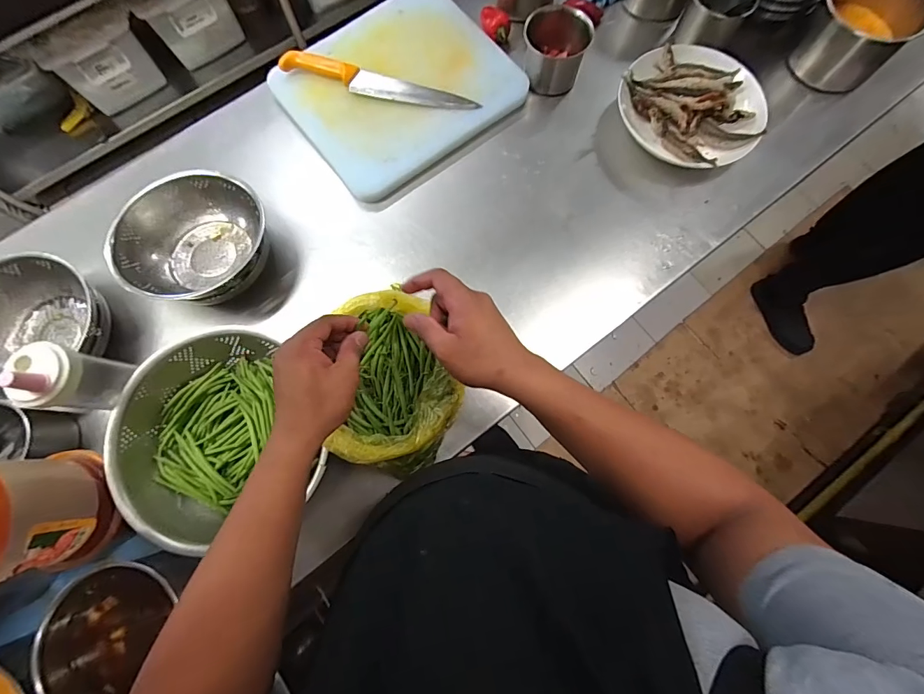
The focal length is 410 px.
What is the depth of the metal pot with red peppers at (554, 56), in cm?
74.8
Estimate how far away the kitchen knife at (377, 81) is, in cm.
74.6
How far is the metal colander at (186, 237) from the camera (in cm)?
67.5
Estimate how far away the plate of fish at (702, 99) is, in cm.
72.7
